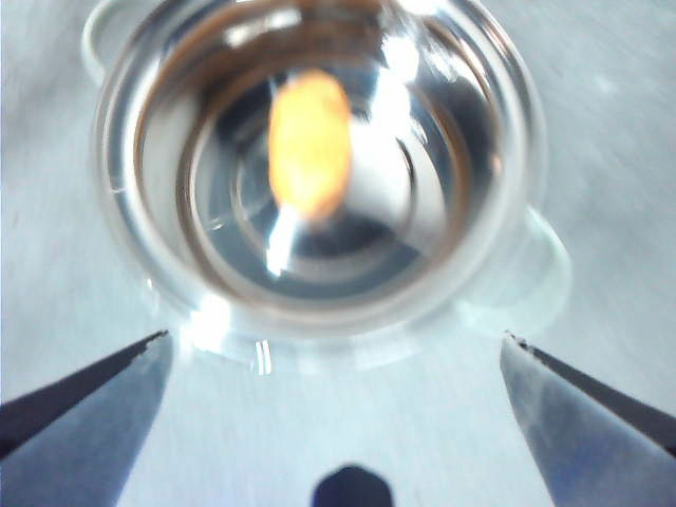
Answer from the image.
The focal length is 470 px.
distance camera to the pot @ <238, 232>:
34.1 cm
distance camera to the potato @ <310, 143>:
28.1 cm
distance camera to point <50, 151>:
38.9 cm
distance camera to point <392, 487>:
36.2 cm
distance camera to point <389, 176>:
35.4 cm
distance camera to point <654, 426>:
7.4 cm
